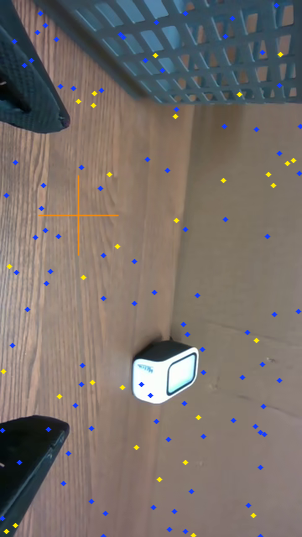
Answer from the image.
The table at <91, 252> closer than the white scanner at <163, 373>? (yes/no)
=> yes
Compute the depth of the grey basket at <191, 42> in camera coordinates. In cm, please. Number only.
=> 24.6
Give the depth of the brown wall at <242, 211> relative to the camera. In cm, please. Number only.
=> 56.3
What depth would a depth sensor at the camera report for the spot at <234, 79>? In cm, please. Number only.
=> 29.2
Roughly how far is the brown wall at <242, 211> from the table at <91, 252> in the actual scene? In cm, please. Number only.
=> 34.7
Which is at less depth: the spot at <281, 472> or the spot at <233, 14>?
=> spot at <233, 14>
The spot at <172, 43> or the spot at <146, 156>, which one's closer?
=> spot at <172, 43>
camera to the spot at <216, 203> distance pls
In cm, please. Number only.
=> 58.9
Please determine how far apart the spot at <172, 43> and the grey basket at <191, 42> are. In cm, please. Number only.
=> 2.8
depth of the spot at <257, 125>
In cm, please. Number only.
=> 54.1
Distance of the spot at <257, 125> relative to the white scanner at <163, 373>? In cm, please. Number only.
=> 51.6
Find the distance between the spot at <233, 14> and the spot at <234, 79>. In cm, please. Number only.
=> 8.9
